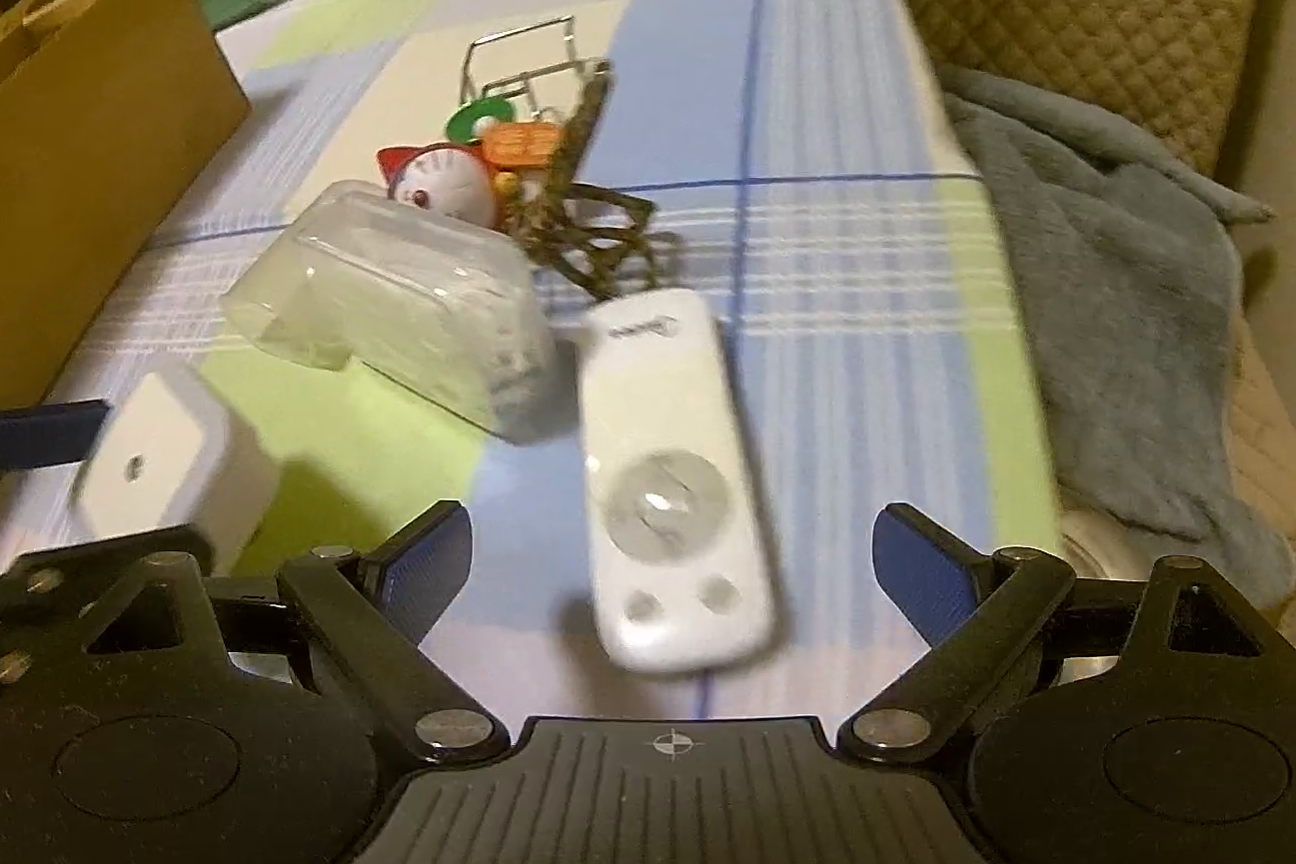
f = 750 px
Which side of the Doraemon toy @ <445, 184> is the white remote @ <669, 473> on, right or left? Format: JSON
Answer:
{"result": "right"}
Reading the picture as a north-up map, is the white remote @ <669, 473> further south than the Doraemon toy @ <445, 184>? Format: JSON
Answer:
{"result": "yes"}
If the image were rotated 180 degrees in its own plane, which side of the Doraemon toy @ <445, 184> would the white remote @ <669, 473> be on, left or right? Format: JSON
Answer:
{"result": "left"}
